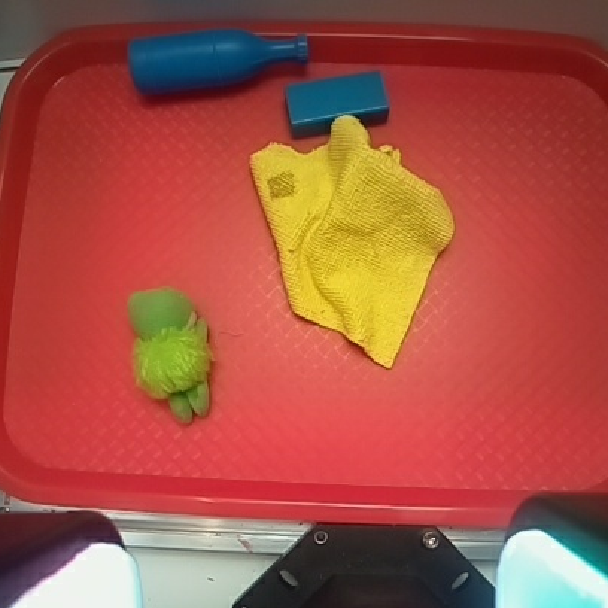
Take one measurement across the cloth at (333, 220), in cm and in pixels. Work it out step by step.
True span ≈ 12.1 cm
Edge pixels: (252, 172), (427, 277)
Span in pixels = sqrt((427 - 252)^2 + (277 - 172)^2) = 204 px
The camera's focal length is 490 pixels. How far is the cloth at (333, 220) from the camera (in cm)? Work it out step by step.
Distance from the camera = focal length * true span / span in pixels = 490 * 12.1 / 204 = 29.1 cm
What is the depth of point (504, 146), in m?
0.302
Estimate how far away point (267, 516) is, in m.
0.272
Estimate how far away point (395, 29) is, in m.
0.301
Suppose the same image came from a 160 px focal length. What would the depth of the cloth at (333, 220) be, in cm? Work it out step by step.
Distance from the camera = focal length * true span / span in pixels = 160 * 12.1 / 204 = 9.5 cm
